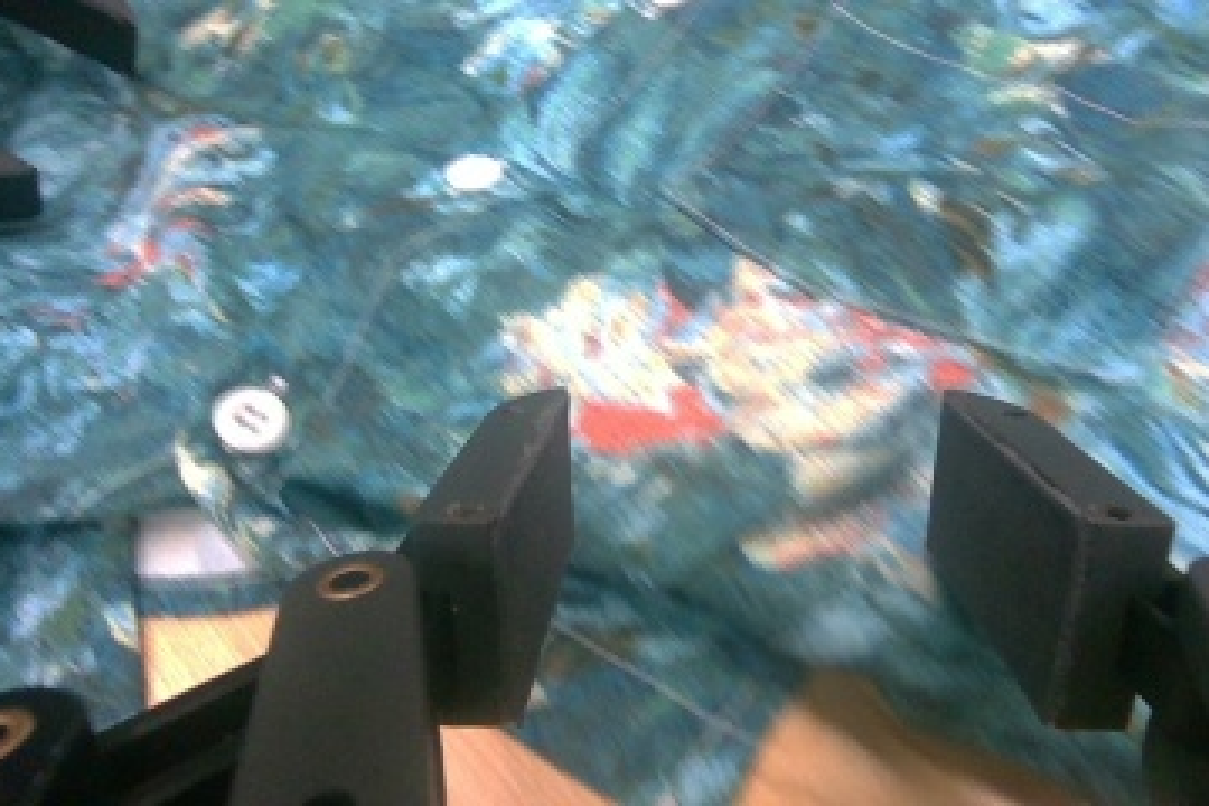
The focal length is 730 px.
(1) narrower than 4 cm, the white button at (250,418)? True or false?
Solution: true
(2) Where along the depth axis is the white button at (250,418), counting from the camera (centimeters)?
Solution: The camera is separated from the white button at (250,418) by 15.6 cm.
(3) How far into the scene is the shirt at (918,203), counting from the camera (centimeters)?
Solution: The camera is separated from the shirt at (918,203) by 16.0 cm.
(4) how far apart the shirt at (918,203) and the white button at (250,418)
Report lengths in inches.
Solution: The actual distance between the shirt at (918,203) and the white button at (250,418) is close to 6.0 in.
